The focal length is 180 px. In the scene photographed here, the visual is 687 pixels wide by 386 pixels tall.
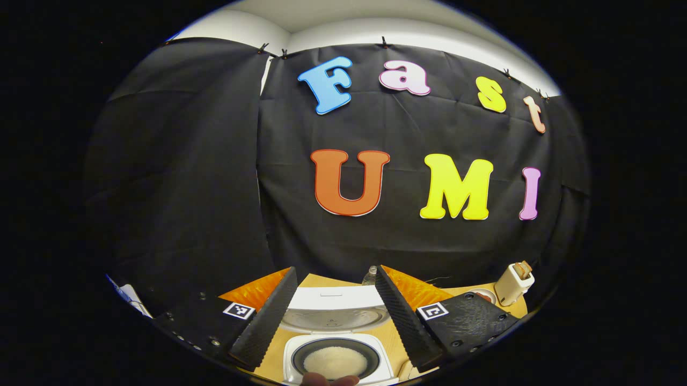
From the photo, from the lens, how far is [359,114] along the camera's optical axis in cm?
59.6

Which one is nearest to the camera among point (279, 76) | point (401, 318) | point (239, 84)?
point (401, 318)

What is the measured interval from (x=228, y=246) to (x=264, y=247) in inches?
7.21

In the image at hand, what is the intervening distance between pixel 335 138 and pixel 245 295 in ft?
2.096

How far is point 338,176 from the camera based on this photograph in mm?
648

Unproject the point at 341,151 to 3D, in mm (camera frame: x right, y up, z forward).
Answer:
(-6, 188, 632)

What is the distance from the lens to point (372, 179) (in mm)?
625

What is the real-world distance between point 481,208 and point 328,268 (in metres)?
0.731

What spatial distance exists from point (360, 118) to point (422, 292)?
2.152 feet

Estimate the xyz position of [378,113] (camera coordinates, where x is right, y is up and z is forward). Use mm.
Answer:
(137, 357, 581)

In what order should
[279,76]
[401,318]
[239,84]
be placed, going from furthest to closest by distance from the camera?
[279,76] > [239,84] > [401,318]

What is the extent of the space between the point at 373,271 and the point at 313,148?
21.68 inches

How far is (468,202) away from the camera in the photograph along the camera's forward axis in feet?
1.800

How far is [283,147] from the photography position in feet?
2.162

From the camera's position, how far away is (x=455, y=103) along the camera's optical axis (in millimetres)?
491

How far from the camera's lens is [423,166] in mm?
577

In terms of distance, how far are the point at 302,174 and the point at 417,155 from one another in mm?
454

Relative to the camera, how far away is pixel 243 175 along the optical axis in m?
0.613

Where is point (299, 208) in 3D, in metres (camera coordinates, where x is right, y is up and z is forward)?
(-0.178, -0.065, 0.692)

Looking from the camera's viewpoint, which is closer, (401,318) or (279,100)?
(401,318)

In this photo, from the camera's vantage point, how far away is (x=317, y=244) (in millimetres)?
699

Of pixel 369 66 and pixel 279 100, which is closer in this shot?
pixel 369 66

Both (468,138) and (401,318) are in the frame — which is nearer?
(401,318)
